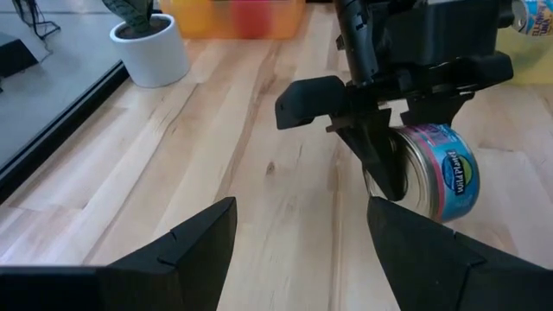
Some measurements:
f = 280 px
In the left-right direction, the can near (438, 161) is displaced from the claw by 3.8 inches to the right.
The forward offset of the can near (438, 161) from the gripper's fingertips along the gripper's pointing direction is 3.1 inches.
